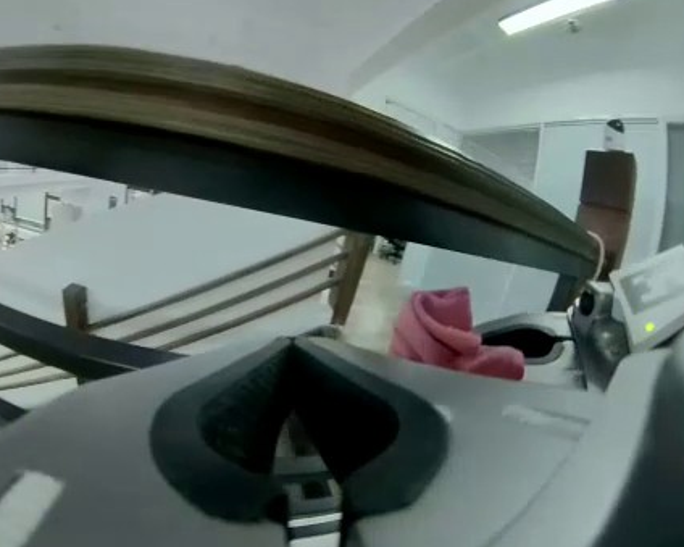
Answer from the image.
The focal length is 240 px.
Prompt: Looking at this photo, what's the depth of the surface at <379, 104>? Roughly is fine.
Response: Estimated at 2.35 metres.

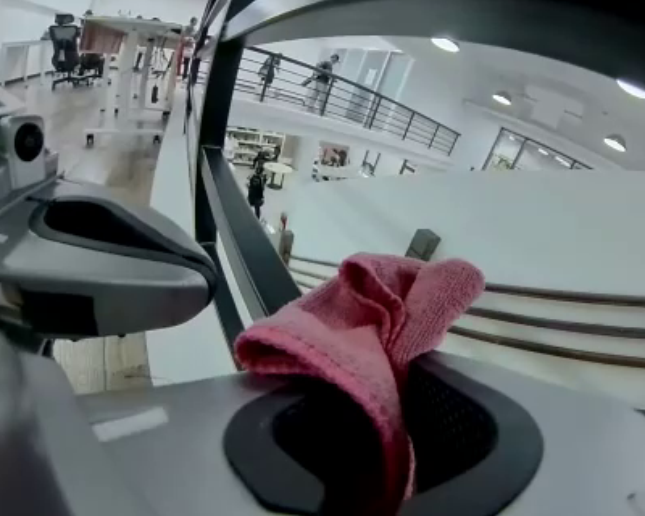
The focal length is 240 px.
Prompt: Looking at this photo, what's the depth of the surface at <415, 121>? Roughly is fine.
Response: Estimated at 5.24 metres.

